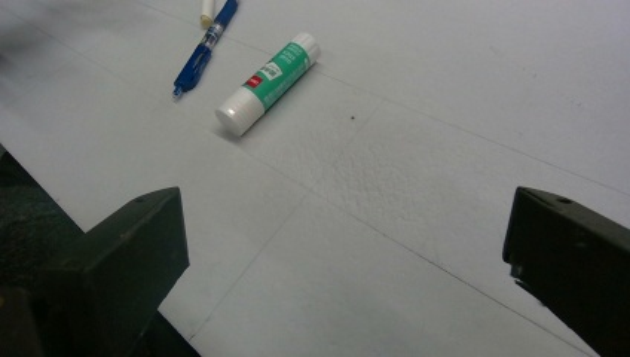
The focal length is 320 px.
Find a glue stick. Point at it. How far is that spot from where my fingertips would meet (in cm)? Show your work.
Where the fingertips would meet: pixel (340, 197), depth ≈ 11.2 cm
Glue stick: pixel (268, 84), depth ≈ 23.4 cm
Forward = object depth - fingertip depth = 23.4 - 11.2 = 12.2 cm
Right of the fingertips ≈ -4.2 cm
Down from the fingertips ≈ -7.5 cm
Straight-line distance = √(forward² + right² + down²) = √(12.2² + (-4.2)² + (-7.5)²) = 14.9 cm
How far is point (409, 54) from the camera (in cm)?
26.1
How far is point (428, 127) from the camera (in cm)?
22.1
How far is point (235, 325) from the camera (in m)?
0.173
